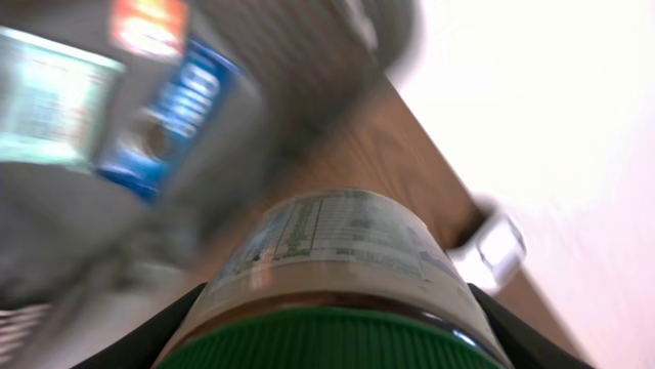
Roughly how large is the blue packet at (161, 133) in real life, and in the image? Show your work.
True size ~ 20.2 cm
Endpoints: (125, 185), (219, 53)
Size in pixels = sqrt((219 - 125)**2 + (185 - 53)**2) = 162 px
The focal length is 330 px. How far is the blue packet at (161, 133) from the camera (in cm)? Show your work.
Depth = focal length * true size / size in pixels = 330 * 20.2 / 162 = 41.1 cm
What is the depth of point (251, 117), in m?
0.469
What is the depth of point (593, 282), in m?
0.603
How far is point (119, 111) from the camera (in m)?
0.369
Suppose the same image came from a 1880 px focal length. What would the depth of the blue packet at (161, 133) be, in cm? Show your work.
Depth = focal length * true size / size in pixels = 1880 * 20.2 / 162 = 234.4 cm
